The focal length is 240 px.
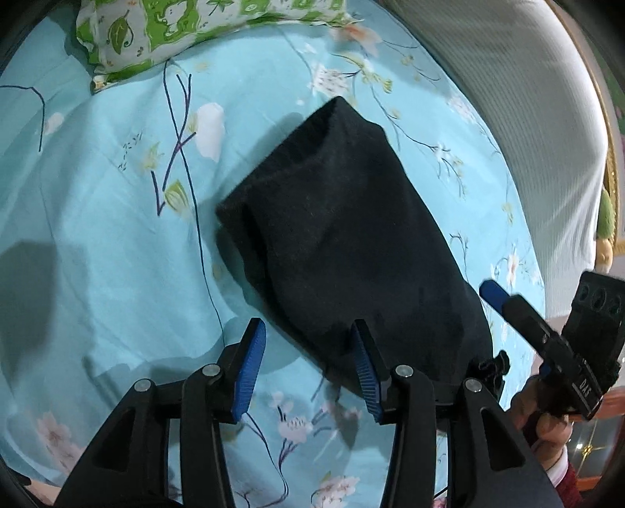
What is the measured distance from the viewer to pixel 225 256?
140 millimetres

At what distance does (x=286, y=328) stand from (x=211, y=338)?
0.05 m

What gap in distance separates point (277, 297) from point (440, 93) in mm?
469

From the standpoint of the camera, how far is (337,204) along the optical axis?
0.17 metres

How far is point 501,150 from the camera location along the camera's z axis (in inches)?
14.05

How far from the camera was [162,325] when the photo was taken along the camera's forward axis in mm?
115

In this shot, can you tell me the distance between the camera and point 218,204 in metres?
0.14

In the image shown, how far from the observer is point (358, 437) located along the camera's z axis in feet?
0.58

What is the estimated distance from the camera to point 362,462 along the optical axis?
175 mm

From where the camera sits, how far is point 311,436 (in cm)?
15.6

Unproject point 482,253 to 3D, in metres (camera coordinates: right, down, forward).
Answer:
(0.293, -0.014, 0.328)

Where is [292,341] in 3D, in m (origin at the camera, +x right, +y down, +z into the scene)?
(-0.011, 0.054, 0.156)

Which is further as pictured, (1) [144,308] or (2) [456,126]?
(2) [456,126]

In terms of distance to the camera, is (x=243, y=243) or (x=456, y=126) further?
(x=456, y=126)

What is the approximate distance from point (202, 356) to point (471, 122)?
1.833 feet

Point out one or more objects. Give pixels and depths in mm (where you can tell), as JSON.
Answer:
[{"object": "gathered waistband", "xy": [496, 364]}, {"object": "striped grey bolster", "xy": [527, 117]}, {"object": "blue floral sheet", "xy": [117, 235], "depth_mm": 106}]

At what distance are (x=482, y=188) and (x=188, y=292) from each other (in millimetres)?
464

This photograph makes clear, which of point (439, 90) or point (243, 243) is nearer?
point (243, 243)
